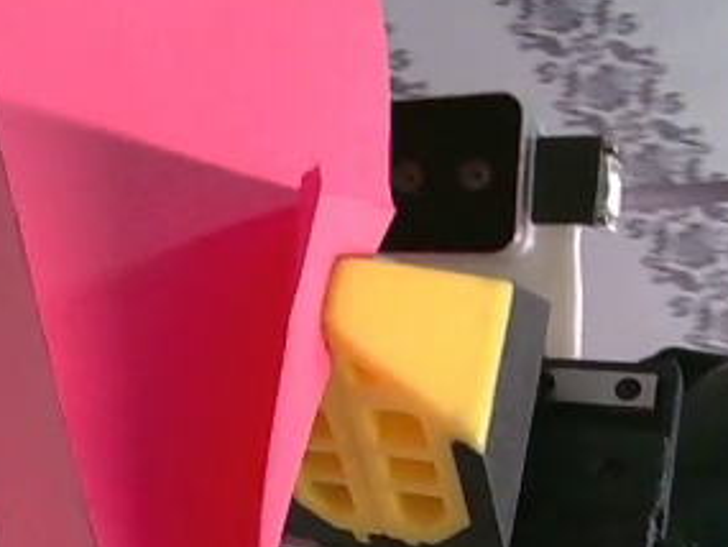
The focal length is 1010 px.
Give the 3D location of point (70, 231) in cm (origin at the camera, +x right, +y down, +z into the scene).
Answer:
(-3.7, -0.5, 12.5)

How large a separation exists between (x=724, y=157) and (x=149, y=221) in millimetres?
632

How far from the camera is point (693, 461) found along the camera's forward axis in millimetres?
286

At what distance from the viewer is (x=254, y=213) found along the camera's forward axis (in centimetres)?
15.0

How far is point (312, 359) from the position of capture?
16.0cm

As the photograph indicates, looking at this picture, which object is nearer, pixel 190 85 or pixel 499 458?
pixel 190 85

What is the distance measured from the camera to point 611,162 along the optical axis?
256mm

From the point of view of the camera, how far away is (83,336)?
12.4 cm

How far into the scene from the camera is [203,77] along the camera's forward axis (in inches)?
5.77

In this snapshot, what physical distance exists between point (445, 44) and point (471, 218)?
485 mm

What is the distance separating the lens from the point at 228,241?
0.145 meters

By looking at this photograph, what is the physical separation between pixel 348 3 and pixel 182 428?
8.5 cm

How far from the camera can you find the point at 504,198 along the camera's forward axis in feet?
0.807

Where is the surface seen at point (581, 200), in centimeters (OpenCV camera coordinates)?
(5.0, -1.6, 25.0)

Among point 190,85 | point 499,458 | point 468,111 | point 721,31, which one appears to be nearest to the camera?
point 190,85

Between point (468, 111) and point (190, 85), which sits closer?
point (190, 85)

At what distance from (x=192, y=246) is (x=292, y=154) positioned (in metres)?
0.028

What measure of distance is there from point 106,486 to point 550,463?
119 mm

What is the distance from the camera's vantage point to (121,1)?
0.446ft

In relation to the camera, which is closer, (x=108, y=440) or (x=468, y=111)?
(x=108, y=440)

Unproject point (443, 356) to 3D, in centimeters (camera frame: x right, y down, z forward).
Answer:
(1.3, 1.4, 17.1)

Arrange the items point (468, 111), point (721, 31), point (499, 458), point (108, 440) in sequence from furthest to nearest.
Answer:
1. point (721, 31)
2. point (468, 111)
3. point (499, 458)
4. point (108, 440)

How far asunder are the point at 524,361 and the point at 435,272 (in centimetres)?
3.1
